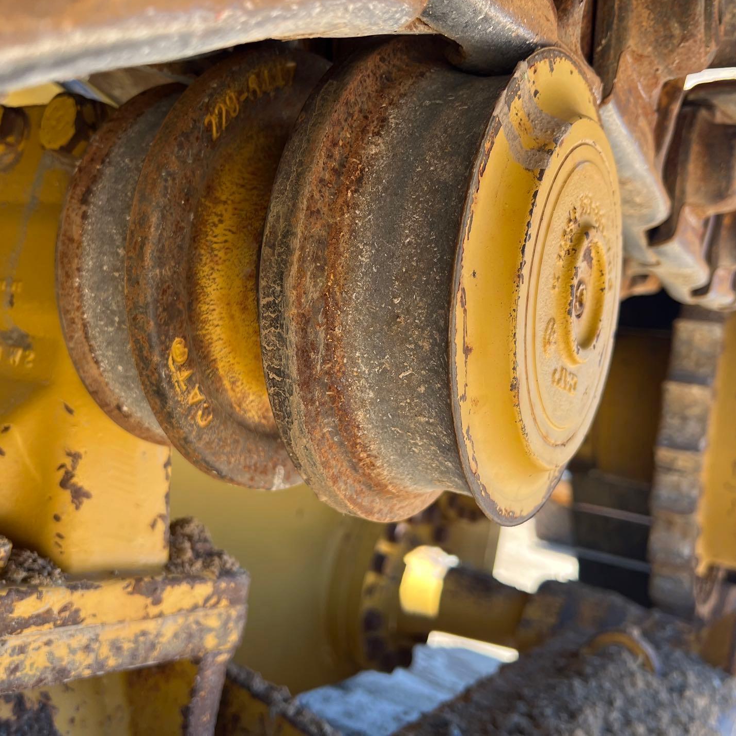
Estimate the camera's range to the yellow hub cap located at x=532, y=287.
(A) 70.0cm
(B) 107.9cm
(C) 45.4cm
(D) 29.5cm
C

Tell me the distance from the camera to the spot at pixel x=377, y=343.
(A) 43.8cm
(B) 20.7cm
A

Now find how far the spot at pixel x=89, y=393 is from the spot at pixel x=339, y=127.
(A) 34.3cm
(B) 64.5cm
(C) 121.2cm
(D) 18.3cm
D

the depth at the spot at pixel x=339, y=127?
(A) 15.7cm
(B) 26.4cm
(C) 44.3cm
C

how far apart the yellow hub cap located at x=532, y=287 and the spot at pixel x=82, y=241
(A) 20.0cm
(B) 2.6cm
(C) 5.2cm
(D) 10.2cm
A

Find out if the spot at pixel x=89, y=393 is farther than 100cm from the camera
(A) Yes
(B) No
B

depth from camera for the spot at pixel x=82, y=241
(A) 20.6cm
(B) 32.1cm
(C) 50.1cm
C

